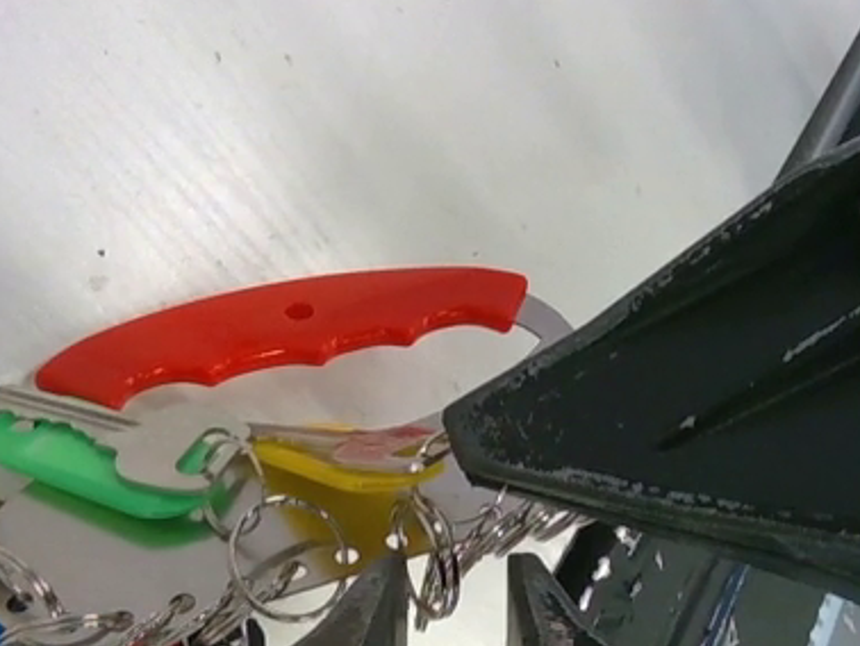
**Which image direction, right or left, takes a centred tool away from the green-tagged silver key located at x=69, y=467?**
right

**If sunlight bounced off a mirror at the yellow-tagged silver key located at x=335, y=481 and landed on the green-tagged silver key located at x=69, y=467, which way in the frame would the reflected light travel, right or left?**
left

